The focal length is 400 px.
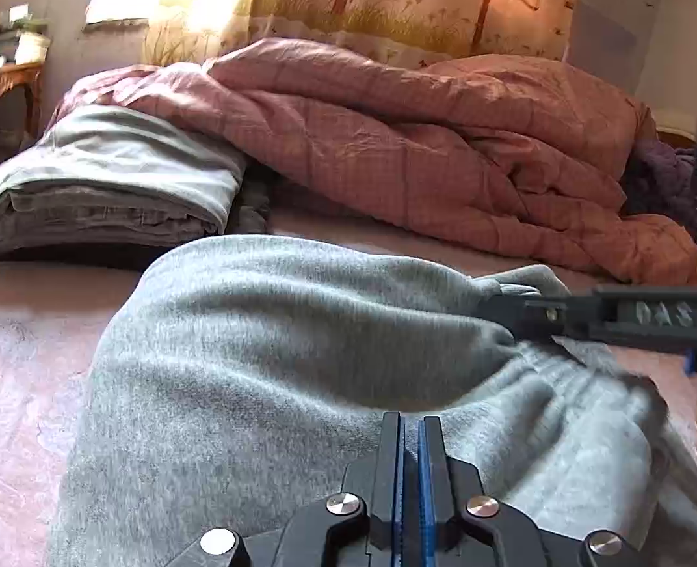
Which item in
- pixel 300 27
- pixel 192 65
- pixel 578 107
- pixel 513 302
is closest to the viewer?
pixel 513 302

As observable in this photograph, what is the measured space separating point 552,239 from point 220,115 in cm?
47.3

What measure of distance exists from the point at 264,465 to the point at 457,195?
0.448 m

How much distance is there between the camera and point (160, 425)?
0.099 metres

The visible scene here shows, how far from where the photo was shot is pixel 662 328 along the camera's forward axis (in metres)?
0.098

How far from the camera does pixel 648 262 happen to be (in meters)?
0.494

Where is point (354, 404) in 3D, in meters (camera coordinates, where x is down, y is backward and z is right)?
(0.040, -0.130, 0.002)

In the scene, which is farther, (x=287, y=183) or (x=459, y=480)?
(x=287, y=183)

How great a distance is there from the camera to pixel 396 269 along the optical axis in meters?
0.181

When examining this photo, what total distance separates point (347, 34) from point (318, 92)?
0.892m

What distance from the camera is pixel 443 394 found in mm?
143

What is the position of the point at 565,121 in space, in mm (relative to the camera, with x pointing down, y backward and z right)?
(-259, -511, 319)

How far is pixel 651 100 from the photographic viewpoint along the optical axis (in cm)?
128.1

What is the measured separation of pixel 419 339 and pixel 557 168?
1.546 ft

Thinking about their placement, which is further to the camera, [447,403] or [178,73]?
[178,73]

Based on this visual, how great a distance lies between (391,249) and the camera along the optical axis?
1.465 feet

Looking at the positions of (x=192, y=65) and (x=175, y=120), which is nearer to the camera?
(x=175, y=120)

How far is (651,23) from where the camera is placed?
1180 millimetres

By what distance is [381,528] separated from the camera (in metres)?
0.067

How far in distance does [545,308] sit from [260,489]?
13.3 cm

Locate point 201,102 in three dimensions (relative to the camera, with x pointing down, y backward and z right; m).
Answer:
(-0.230, -0.448, -0.192)

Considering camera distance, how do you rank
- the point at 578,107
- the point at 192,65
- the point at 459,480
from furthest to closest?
the point at 578,107
the point at 192,65
the point at 459,480

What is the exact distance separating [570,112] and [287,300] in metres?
0.615
